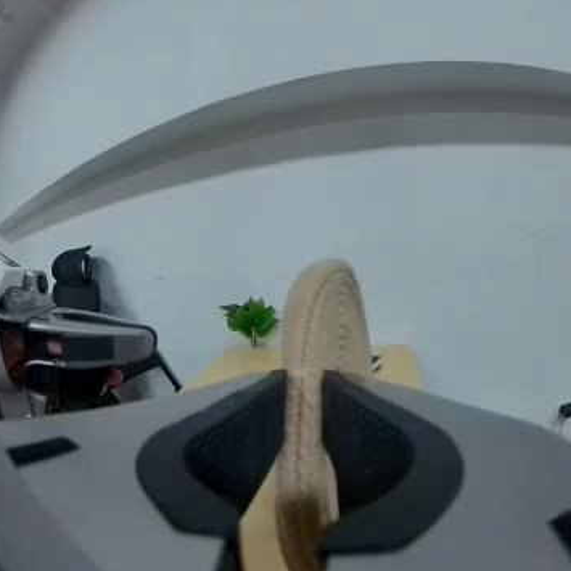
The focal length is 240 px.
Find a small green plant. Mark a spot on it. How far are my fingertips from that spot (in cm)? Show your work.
Where the fingertips would meet: pixel (290, 368), depth ≈ 10.7 cm
Small green plant: pixel (253, 319), depth ≈ 75.5 cm
Ahead = object depth - fingertip depth = 75.5 - 10.7 = 64.8 cm
Right of the fingertips ≈ -16.1 cm
Down from the fingertips ≈ 15.5 cm
Straight-line distance = sqrt(ahead^2 + right^2 + down^2) = sqrt(64.8^2 + (-16.1)^2 + 15.5^2) = 68.5 cm
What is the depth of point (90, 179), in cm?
95.2
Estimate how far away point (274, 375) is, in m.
0.106
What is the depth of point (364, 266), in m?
0.701
